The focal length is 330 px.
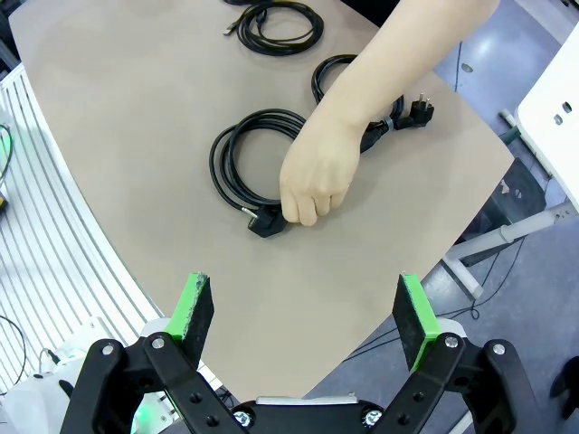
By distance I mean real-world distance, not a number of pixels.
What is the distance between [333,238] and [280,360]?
17.6 centimetres

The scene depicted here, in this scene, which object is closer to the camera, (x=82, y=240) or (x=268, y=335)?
(x=268, y=335)

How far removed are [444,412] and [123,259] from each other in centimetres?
144.8

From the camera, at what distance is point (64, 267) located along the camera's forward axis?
0.54 m

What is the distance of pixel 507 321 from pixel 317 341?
53.35 inches

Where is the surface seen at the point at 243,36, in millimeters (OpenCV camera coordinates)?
(-83, -331, 503)

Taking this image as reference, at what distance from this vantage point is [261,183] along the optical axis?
0.45 meters

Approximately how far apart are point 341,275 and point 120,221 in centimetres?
31.7

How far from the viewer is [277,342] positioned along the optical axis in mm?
400

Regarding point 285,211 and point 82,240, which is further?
point 82,240

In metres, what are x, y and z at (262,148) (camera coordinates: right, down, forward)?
(-0.041, -0.110, 0.459)

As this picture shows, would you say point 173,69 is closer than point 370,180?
No

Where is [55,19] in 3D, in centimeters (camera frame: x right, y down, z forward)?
(-57.2, -50.0, 52.4)

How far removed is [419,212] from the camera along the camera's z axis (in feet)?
1.48

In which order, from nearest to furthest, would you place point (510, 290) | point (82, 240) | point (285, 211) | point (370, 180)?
point (285, 211) → point (370, 180) → point (82, 240) → point (510, 290)

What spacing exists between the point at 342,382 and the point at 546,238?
1.32 meters

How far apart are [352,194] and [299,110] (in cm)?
15.3

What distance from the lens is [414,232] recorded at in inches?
17.48

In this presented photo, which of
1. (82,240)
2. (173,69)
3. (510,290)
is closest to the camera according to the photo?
(173,69)

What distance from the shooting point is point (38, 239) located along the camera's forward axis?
54.7 centimetres

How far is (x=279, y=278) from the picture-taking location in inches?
16.48

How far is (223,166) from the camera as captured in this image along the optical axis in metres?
0.44

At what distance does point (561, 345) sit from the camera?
1249 mm
